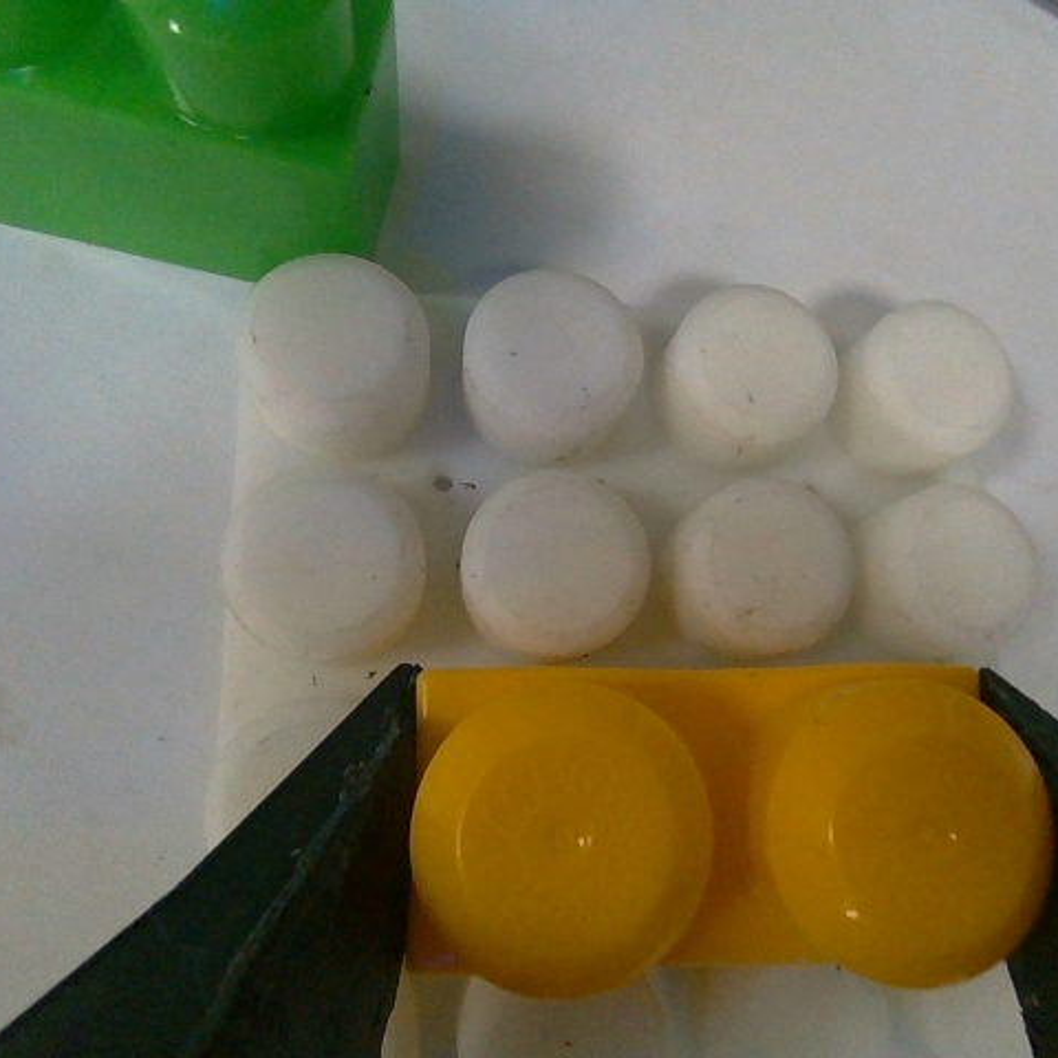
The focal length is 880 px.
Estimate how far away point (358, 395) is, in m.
0.117
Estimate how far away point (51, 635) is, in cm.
12.1
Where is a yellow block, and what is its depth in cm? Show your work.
Location: (620, 821)
Endpoints: (412, 832), (1049, 828)
Apparent size = √((1049 − 412)² + (832 − 828)²) = 637 px
True size ≈ 5.5 cm
Distance from the camera = focal length × true size ÷ apparent size = 880 × 5.5 ÷ 637 = 7.6 cm
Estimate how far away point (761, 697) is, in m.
0.090
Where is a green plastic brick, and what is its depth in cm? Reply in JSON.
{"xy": [199, 133], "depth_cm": 10.4}
